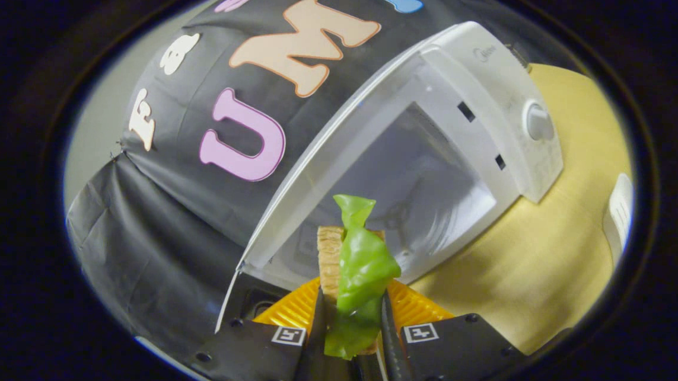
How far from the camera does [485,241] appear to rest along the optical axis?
20.0 cm

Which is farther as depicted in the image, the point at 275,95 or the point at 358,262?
the point at 275,95

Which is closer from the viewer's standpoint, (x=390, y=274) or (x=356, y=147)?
(x=390, y=274)

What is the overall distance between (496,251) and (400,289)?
185 mm

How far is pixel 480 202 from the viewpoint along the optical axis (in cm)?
20.2

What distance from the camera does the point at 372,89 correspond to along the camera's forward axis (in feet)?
0.40

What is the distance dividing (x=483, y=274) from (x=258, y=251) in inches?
11.50

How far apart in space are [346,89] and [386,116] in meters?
0.41

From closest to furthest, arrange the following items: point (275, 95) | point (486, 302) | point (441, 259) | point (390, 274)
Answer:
point (390, 274) → point (486, 302) → point (441, 259) → point (275, 95)

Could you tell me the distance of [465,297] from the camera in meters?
0.17

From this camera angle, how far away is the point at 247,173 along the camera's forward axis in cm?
57.6

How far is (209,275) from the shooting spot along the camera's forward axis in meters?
0.56

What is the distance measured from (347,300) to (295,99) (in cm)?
52.4

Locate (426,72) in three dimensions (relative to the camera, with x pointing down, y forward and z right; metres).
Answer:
(-0.106, 0.109, 0.065)

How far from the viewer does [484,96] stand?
99 mm

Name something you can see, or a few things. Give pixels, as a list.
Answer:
- open microwave oven [443,159]

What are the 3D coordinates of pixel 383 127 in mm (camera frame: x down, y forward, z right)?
(-54, 135, 33)

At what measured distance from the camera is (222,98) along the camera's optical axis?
16.89 inches
